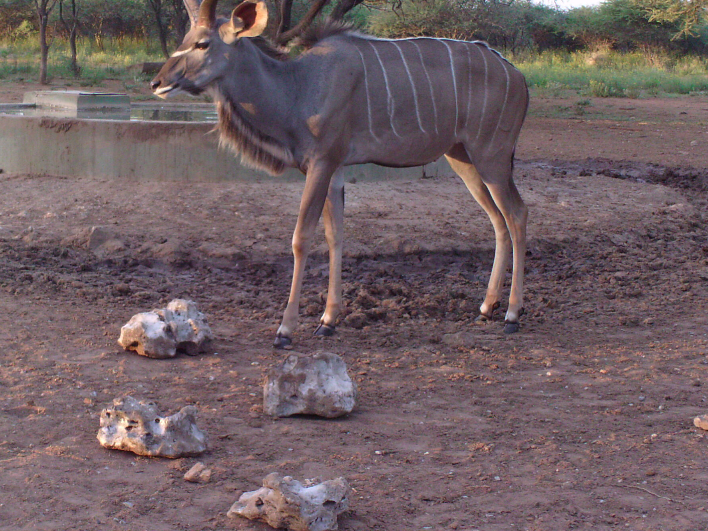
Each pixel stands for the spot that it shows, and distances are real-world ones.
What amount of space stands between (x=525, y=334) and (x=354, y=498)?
2.67 m

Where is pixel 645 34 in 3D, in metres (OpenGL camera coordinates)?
(11.18, 8.91, -42.54)

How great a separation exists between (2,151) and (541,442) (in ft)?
21.4

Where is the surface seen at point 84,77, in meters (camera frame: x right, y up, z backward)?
(-6.65, 4.65, -26.20)

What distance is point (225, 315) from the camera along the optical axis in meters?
6.53

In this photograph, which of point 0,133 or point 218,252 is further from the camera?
point 0,133

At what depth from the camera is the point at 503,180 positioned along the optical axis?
6.76 m

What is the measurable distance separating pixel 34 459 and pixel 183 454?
577mm

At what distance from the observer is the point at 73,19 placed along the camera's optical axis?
1135 inches

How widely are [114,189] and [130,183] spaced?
0.66 ft

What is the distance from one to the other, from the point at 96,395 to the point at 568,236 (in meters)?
5.09

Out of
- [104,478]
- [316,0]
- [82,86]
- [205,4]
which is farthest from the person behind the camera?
[82,86]

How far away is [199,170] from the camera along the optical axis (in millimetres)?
9140

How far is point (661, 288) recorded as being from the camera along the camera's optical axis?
24.7 ft

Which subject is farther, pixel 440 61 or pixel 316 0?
pixel 316 0

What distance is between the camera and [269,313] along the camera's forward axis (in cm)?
663

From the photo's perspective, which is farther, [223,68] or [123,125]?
[123,125]

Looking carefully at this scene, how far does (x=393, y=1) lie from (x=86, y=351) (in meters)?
16.6

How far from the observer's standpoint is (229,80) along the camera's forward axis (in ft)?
20.0

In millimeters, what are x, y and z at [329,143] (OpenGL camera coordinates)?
(-143, 704, -6207)

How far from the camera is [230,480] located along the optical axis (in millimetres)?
4047

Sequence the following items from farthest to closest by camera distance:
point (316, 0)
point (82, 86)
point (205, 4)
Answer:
point (82, 86) > point (316, 0) > point (205, 4)

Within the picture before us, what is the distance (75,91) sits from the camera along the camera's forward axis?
12000mm
